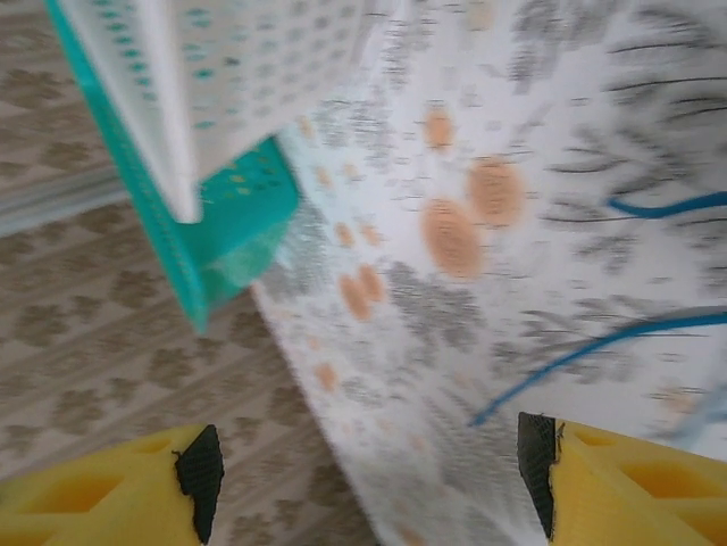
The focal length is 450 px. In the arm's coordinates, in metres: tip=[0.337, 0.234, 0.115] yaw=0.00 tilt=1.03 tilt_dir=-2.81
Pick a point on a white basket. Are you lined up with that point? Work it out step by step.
White basket: at (202, 79)
Where the gripper would land if it went straight down: (654, 265)
Error right in the image ≈ -0.111 m
Error up in the image ≈ 0.043 m
Image right, in the arm's axes = (cos(yaw), sin(yaw)) = (cos(0.00), sin(0.00)) = (1.000, 0.000)
Image up, in the arm's axes = (-sin(yaw), cos(yaw)) = (0.000, 1.000)
Move = error right × image right + error up × image up = -0.111 × (1.000, 0.000) + 0.043 × (0.000, 1.000) = (-0.111, 0.043) m
Goal = tip + move = (0.337, 0.234) + (-0.111, 0.043) = (0.226, 0.277) m
Length of the move = √((-0.111)² + 0.043²) = 0.119 m
Lined up (within 0.02 m)? 0.119 ≥ 0.02, so no
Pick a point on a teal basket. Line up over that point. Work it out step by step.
Teal basket: at (210, 258)
Where the gripper would land if it went straight down: (654, 265)
Error right in the image ≈ -0.211 m
Error up in the image ≈ -0.099 m
Image right, in the arm's axes = (cos(yaw), sin(yaw)) = (cos(0.00), sin(0.00)) = (1.000, 0.000)
Image up, in the arm's axes = (-sin(yaw), cos(yaw)) = (0.000, 1.000)
Move = error right × image right + error up × image up = -0.211 × (1.000, 0.000) + (-0.099) × (0.000, 1.000) = (-0.211, -0.099) m
Goal = tip + move = (0.337, 0.234) + (-0.211, -0.099) = (0.126, 0.135) m
Length of the move = √((-0.211)² + (-0.099)²) = 0.233 m
Lined up to begin with (within 0.02 m)? 0.233 ≥ 0.02, so no
